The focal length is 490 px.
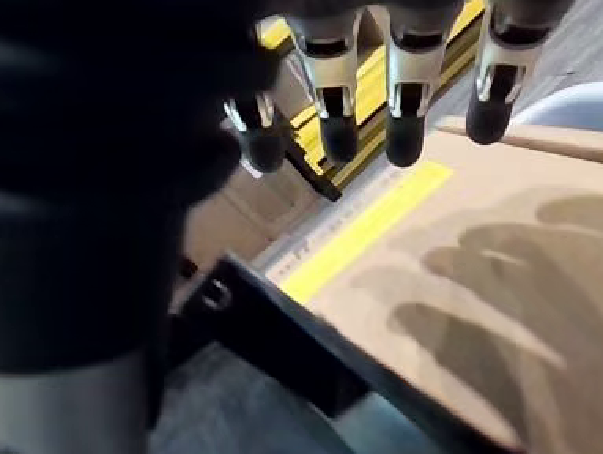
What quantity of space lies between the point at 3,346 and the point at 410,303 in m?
0.147

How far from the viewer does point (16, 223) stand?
2.44 inches

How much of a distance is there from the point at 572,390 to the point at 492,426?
2.3 cm

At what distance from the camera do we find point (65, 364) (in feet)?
0.246

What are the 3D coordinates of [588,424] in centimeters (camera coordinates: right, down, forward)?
(7.0, 4.8, 11.5)

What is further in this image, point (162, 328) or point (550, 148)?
point (550, 148)

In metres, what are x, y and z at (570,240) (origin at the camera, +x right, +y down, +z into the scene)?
(0.092, 0.005, 0.163)

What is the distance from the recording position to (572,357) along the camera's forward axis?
0.131 m

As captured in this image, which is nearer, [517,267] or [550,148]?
[517,267]

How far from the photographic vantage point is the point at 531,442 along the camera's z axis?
121 mm

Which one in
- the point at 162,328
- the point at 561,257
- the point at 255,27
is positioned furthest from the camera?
the point at 561,257

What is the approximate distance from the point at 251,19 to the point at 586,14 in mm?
1721

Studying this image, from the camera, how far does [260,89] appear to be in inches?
2.88

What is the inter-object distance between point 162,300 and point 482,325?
0.380 feet

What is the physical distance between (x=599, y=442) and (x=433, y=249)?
105 millimetres

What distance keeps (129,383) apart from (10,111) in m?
0.046

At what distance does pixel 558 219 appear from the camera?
174 mm

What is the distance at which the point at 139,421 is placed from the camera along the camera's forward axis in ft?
0.288

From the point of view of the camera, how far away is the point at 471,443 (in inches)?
5.13

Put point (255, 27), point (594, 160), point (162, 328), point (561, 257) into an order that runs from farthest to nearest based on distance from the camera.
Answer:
point (594, 160)
point (561, 257)
point (162, 328)
point (255, 27)

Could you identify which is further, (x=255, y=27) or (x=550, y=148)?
(x=550, y=148)

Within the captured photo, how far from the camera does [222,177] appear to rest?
7.7cm

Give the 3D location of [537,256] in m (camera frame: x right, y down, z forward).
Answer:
(0.082, 0.010, 0.167)
